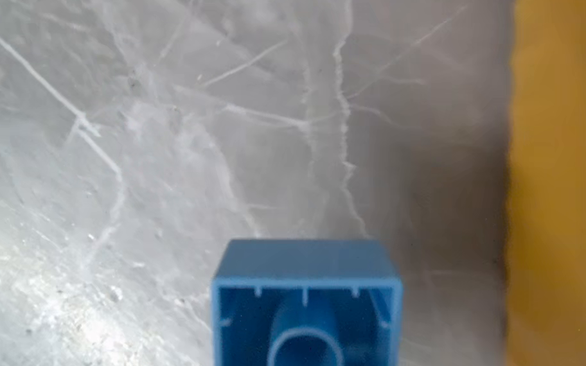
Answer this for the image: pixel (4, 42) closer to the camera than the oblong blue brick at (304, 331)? No.
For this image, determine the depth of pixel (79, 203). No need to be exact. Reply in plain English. The z-distance from the camera to pixel (79, 203) is 15 cm.
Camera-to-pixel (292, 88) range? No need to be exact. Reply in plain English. The camera sees pixel (292, 88) at a depth of 15 cm.
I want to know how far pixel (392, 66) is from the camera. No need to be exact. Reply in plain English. Relative to the camera, pixel (392, 66) sits at a depth of 15 cm.
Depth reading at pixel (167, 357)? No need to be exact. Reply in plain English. From the viewpoint of this photo, pixel (167, 357) is 16 cm away.
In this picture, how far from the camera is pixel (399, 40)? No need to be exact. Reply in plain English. The camera is separated from pixel (399, 40) by 15 cm.
